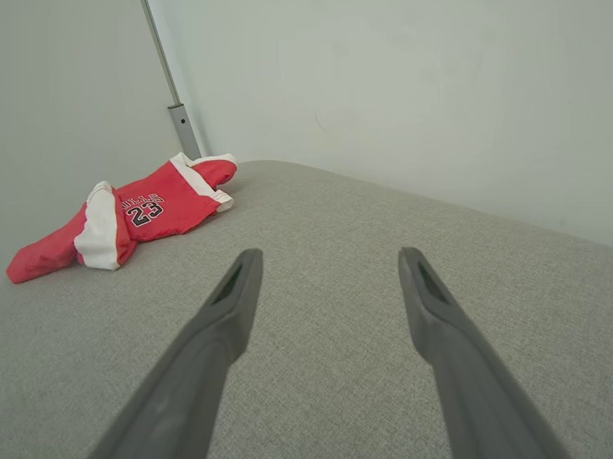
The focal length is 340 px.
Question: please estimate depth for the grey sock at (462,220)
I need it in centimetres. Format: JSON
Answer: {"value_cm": null}

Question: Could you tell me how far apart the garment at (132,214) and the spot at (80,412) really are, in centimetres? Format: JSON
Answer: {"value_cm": 22.0}

